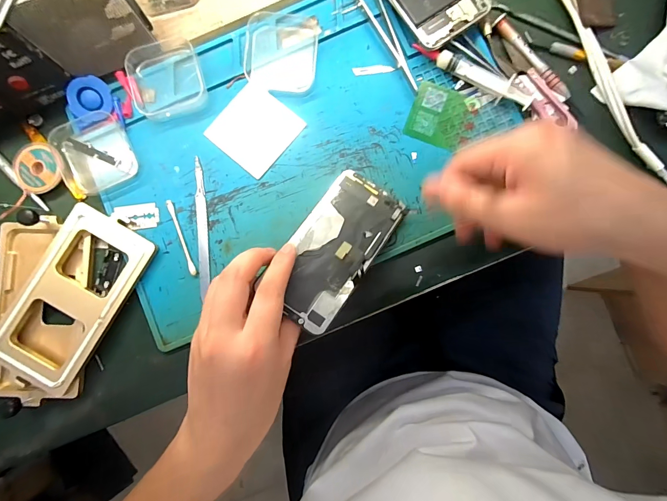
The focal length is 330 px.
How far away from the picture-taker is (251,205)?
0.993 feet

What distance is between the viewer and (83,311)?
0.943 ft

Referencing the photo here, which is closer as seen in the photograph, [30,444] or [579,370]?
[30,444]

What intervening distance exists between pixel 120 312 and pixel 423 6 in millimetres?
381

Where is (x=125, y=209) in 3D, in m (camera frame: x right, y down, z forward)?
(-0.192, -0.037, 0.301)

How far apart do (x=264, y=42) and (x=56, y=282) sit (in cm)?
28.4

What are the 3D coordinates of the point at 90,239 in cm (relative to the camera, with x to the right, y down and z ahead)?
(-22.3, -1.0, 29.8)

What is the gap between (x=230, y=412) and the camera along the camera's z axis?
21.5cm

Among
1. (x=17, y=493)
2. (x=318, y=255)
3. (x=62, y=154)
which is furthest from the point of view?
(x=17, y=493)

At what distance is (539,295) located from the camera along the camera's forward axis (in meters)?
0.550

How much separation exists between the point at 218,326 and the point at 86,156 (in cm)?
22.4

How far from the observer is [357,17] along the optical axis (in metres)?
0.307

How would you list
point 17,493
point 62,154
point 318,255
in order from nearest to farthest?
point 318,255 → point 62,154 → point 17,493

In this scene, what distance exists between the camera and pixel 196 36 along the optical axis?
1.037 ft

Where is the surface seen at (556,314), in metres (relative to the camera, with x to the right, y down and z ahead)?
(0.365, 0.105, 0.549)

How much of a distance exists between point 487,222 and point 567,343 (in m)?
1.058

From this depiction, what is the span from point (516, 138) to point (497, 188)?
3.1 cm

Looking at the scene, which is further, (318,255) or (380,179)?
(380,179)

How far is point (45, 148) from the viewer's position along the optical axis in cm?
29.7

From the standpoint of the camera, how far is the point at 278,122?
0.306 metres

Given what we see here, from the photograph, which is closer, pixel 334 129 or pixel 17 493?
pixel 334 129

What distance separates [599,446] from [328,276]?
115.6 centimetres

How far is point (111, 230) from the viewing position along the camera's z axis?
0.293 meters
